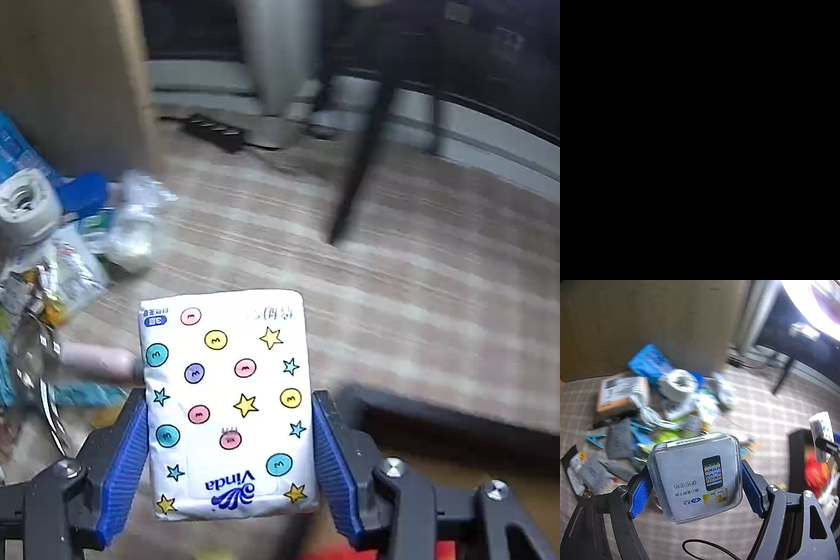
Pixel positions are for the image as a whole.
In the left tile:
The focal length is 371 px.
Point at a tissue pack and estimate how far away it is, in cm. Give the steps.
Pixel: (229, 405)
Edges: (147, 412), (311, 399)
Span in pixels = sqrt((311 - 147)^2 + (412 - 399)^2) = 165 px
Physical span: about 5.0 cm
Distance = focal length * physical span / span in pixels = 371 * 5.0 / 165 = 11.2 cm
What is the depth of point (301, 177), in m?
0.274
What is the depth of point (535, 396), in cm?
18.6
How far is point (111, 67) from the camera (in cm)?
21.8
